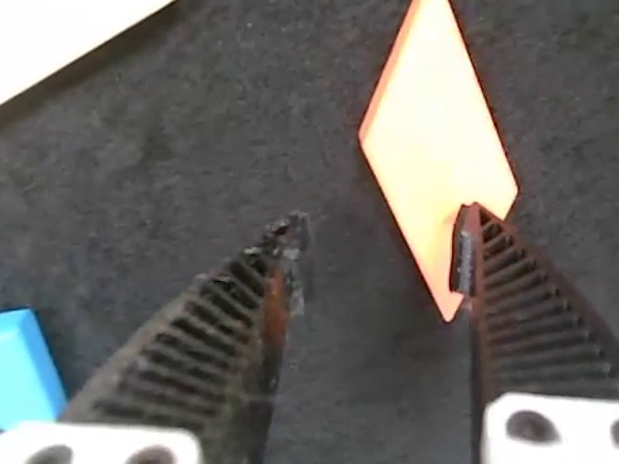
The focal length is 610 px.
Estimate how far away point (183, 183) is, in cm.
12.8
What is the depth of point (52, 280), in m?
0.131
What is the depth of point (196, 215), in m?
0.132
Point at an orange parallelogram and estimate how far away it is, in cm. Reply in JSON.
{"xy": [437, 139], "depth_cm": 13.2}
